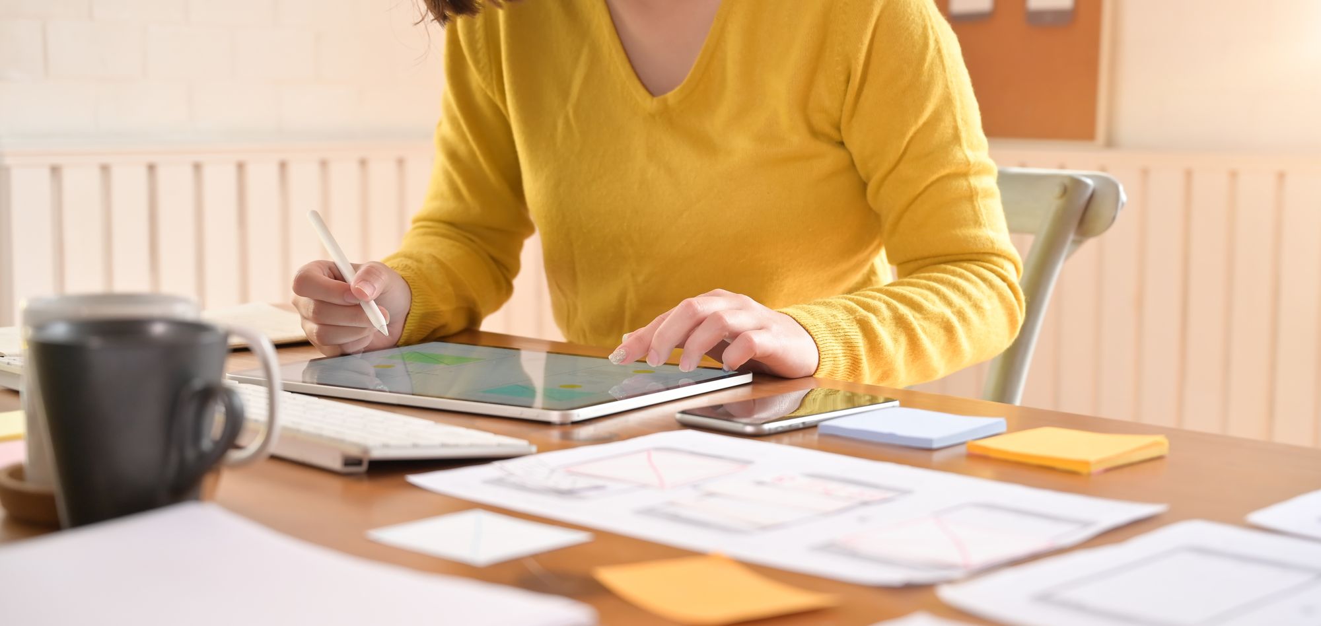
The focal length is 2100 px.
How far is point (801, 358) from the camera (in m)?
1.303
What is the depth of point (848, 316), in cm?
136.4
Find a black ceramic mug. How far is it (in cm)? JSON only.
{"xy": [136, 411], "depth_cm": 89.3}
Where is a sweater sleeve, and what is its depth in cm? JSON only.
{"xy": [466, 199], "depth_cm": 174.0}
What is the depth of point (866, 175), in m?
1.582
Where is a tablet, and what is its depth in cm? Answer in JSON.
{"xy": [499, 380], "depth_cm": 126.1}
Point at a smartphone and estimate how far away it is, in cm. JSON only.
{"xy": [781, 411], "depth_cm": 116.7}
